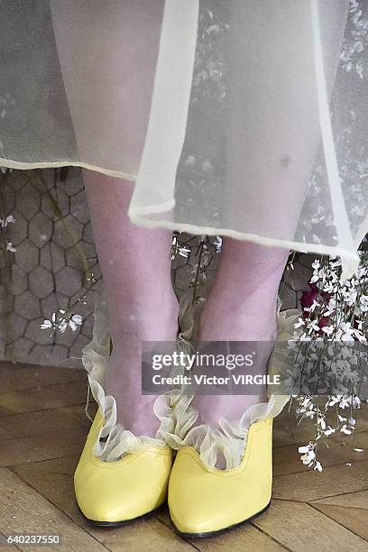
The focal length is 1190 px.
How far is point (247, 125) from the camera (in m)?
0.954
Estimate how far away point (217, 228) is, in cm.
96.0
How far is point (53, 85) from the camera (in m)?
1.049
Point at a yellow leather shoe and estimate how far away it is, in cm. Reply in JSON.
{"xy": [121, 483], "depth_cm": 108.7}
